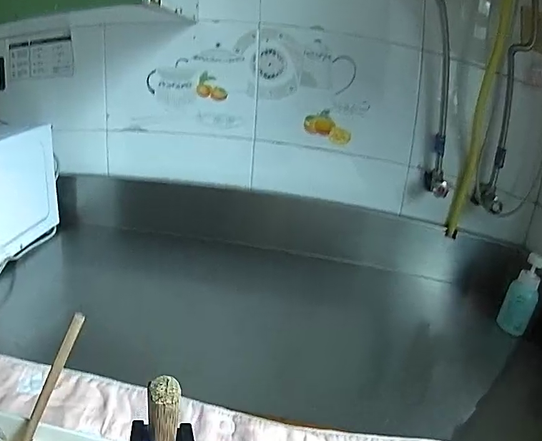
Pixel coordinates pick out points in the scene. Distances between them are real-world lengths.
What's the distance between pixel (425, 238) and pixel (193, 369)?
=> 61.5 centimeters
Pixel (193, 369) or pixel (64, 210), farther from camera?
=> pixel (64, 210)
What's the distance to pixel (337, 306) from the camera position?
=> 77.5 centimeters
